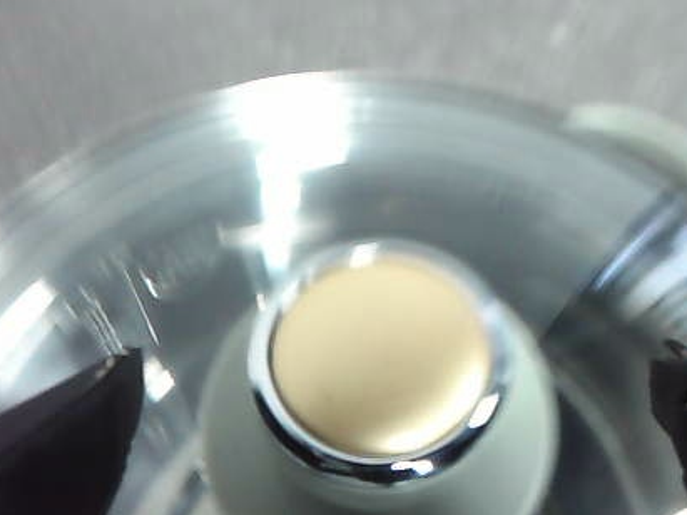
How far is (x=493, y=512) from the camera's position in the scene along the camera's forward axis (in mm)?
144

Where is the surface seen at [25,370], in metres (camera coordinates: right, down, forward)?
(-0.086, 0.030, 0.216)

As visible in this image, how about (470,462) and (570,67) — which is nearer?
(470,462)

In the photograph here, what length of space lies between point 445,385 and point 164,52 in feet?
1.224

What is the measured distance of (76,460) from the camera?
11.2cm

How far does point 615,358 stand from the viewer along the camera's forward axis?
23.7 centimetres

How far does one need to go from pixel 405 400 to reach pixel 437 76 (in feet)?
1.108

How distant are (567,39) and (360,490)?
1.276ft

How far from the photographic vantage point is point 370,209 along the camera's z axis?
24.8 centimetres

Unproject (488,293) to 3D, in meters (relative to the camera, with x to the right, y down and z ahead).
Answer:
(0.029, 0.007, 0.152)

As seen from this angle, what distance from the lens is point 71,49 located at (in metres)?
0.458

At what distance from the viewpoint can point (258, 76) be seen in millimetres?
444

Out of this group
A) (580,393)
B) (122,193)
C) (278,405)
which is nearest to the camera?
(278,405)

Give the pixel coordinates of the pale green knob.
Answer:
[376, 417]

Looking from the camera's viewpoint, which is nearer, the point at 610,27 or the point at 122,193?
the point at 122,193

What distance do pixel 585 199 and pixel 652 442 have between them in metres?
0.081

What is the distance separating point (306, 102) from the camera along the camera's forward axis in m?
0.244

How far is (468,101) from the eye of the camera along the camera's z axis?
0.809 ft
